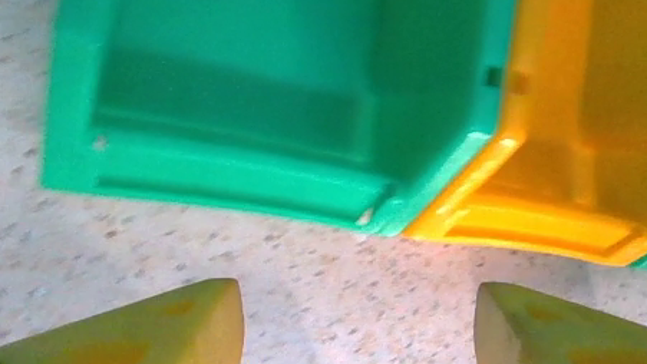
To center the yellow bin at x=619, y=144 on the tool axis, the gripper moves 4.8 inches right and 2.4 inches down.
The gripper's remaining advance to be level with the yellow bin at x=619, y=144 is 6.2 inches.
